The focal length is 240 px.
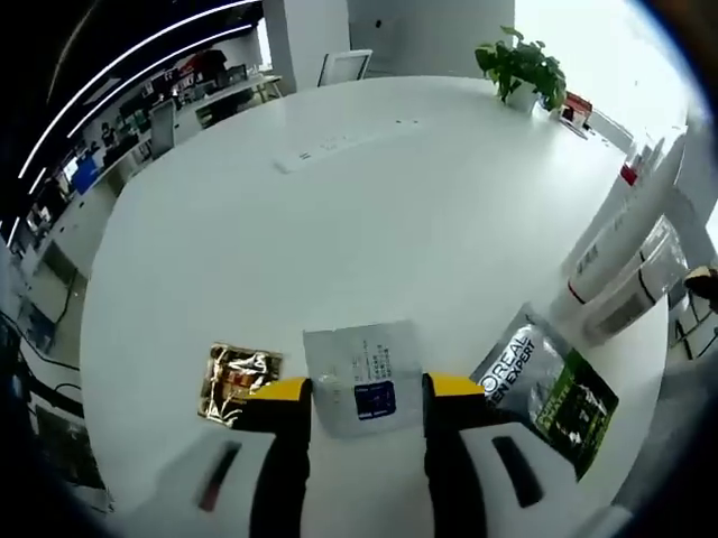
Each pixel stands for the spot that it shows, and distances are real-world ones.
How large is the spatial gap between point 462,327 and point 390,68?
3.304 metres

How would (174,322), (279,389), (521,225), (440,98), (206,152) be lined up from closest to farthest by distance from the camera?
(279,389) < (174,322) < (521,225) < (206,152) < (440,98)

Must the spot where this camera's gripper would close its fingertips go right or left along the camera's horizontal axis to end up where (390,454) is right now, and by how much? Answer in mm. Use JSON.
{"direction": "right", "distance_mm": 19}

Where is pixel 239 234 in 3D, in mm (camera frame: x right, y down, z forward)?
(-134, -36, 230)

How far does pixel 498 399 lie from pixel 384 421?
0.258 ft

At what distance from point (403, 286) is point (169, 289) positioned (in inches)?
9.47

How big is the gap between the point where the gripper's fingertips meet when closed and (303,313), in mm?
67

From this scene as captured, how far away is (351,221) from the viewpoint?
0.747 feet

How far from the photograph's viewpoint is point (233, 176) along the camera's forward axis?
12.21 inches

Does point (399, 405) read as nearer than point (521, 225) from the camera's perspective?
Yes

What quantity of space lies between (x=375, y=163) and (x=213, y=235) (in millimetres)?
223

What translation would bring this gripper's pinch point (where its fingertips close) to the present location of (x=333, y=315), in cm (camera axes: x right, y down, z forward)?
(-1.9, -1.5, 4.7)

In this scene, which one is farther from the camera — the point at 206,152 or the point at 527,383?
the point at 206,152

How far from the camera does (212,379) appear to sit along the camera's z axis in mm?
140

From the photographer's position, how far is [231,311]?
6.95 inches

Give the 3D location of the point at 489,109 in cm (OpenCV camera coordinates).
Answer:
(37.1, -46.6, 50.5)

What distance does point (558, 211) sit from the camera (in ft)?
0.762

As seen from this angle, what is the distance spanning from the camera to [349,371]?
4.68 inches

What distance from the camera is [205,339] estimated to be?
0.161 m

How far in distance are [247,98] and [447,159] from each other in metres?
3.077

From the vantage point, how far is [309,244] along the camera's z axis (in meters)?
0.214

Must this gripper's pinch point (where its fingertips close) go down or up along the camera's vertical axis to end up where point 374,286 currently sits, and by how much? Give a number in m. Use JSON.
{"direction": "up", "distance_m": 0.036}

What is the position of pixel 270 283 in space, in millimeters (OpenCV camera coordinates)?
(-79, 13, 191)

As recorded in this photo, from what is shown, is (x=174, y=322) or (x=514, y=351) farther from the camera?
(x=174, y=322)

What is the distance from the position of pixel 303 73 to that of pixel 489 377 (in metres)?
2.791

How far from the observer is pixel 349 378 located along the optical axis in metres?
0.117

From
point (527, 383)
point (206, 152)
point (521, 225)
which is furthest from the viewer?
point (206, 152)
